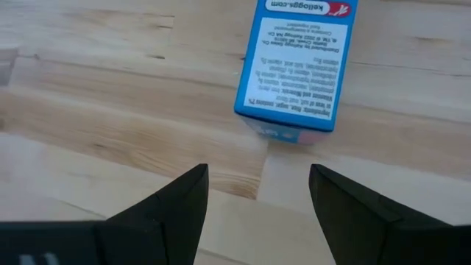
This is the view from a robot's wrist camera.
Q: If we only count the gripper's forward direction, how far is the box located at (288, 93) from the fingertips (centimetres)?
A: about 0.8 cm
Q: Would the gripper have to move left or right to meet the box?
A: right
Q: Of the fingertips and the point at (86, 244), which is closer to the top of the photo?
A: the fingertips
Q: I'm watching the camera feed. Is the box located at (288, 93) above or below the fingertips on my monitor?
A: above
